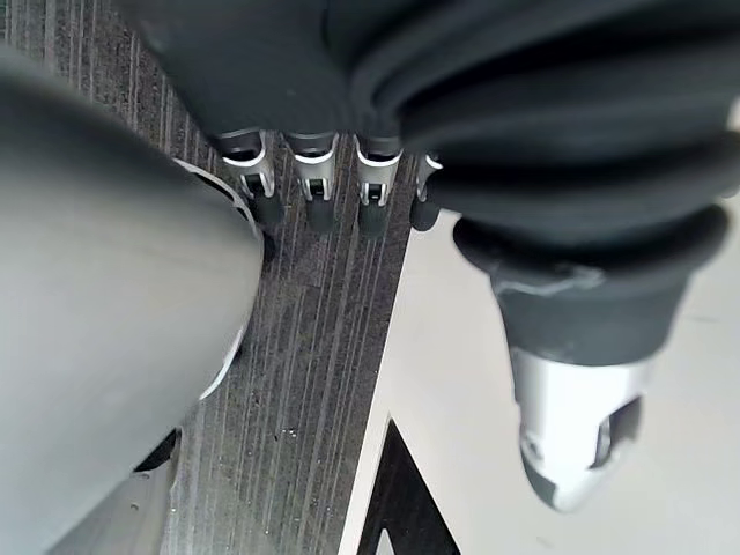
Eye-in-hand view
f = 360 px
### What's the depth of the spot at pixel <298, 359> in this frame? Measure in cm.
Approximately 67.5 centimetres.

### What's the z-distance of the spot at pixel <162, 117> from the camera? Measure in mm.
Approximately 520 millimetres.

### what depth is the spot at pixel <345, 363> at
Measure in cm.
Approximately 69.6 centimetres.

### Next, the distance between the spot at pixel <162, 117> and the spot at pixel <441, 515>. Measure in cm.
Approximately 65.6 centimetres.

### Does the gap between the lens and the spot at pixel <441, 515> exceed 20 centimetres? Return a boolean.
True

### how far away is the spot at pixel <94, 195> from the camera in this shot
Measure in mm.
Approximately 61 millimetres.

